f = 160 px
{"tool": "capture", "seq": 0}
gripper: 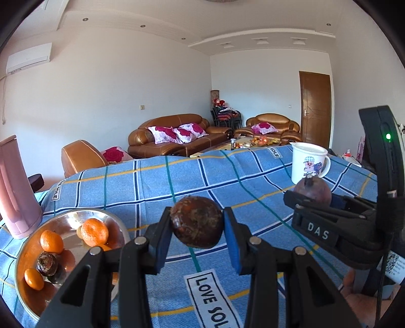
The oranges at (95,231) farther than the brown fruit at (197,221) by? 3.3 in
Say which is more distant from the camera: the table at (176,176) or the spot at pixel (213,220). the table at (176,176)
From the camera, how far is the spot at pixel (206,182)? 13.9 in
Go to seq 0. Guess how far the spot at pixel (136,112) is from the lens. 99.2 in
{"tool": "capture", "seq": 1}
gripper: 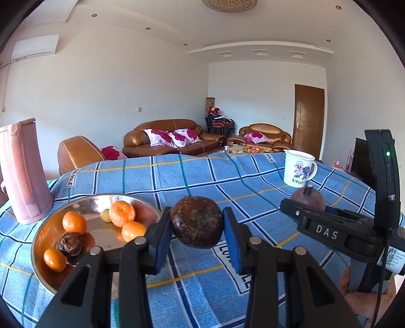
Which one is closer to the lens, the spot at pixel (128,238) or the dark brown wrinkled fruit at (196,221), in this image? the dark brown wrinkled fruit at (196,221)
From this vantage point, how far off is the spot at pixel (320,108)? 115.0 in
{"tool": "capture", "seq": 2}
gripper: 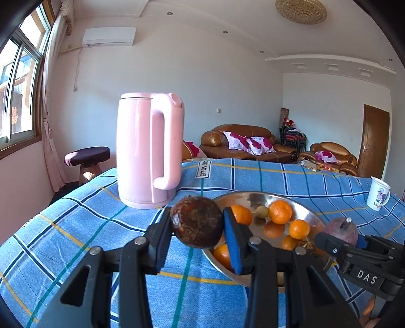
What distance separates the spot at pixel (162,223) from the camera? 3.7 in
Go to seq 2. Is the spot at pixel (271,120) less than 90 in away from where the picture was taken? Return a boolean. false
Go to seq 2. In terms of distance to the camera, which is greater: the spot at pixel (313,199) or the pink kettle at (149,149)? the spot at pixel (313,199)
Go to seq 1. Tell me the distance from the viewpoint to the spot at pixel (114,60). 72.8 in
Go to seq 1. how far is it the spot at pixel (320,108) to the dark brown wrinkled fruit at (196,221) 184.0 in
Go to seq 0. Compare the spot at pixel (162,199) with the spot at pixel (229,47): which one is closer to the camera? the spot at pixel (162,199)
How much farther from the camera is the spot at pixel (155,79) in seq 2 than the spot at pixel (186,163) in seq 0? 65.4 in
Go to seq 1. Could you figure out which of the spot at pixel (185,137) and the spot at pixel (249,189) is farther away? the spot at pixel (185,137)
